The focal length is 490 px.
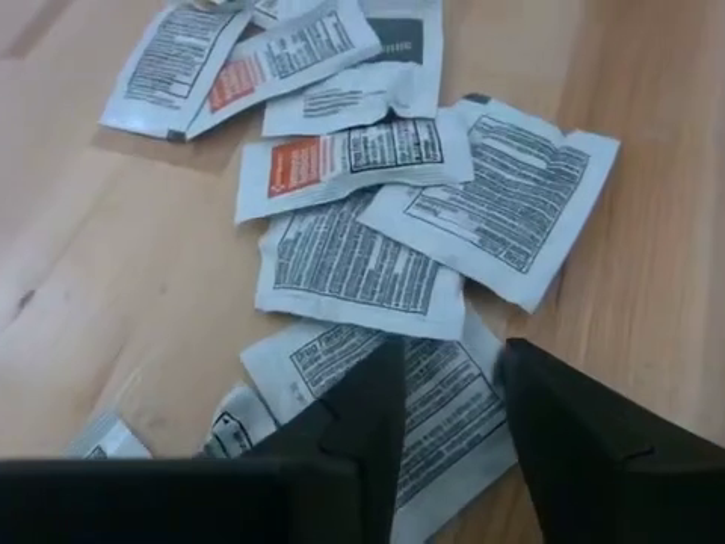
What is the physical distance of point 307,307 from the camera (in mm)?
115

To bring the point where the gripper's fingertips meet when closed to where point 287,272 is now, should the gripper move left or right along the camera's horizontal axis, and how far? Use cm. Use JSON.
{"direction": "left", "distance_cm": 3.9}

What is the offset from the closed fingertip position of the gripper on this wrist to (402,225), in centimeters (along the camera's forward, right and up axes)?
(1.1, -1.1, 3.0)

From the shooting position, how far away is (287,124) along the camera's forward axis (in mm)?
134

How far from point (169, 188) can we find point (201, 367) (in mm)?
51

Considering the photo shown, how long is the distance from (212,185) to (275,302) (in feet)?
0.14

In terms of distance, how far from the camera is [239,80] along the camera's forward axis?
5.60 inches

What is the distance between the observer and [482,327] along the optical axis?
11.2cm

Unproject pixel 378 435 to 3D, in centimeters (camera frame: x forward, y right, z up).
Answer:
(6.9, 0.2, -2.3)

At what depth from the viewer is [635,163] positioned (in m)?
0.12

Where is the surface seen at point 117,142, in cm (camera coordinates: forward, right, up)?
(14.7, -7.0, 3.7)

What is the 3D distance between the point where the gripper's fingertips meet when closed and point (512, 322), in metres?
0.02

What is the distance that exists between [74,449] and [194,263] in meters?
0.05

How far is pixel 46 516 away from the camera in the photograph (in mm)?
38

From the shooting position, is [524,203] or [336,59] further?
[336,59]

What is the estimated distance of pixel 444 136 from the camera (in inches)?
4.91

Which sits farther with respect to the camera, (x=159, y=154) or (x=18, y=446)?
(x=159, y=154)

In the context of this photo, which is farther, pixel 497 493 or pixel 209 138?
pixel 209 138

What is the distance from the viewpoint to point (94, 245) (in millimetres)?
135

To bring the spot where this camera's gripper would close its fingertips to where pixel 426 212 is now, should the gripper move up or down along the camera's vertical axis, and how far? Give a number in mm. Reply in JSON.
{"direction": "up", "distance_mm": 33}

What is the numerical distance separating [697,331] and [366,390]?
0.08 meters

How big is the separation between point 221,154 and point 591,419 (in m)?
0.12

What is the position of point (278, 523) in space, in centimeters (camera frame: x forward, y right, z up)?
(3.7, -0.6, -1.9)

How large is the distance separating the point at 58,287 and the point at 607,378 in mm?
137

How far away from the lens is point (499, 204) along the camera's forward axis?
118 millimetres
